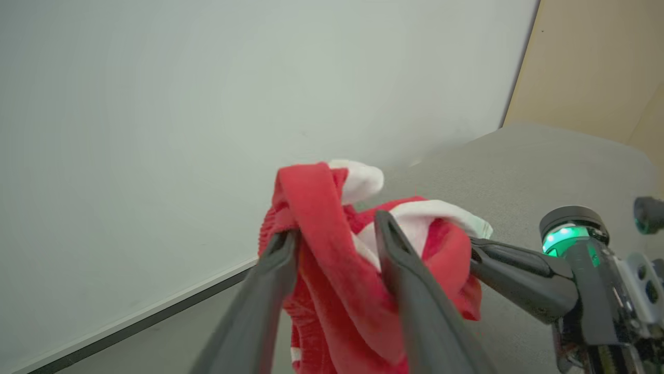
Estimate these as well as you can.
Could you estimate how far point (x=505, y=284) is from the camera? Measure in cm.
15.9 cm
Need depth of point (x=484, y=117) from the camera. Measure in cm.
139.5 cm
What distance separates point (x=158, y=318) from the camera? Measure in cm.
70.4 cm
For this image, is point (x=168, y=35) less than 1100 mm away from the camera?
Yes
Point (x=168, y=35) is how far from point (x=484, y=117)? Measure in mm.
1493 mm
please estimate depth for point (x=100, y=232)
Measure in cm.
54.1 cm
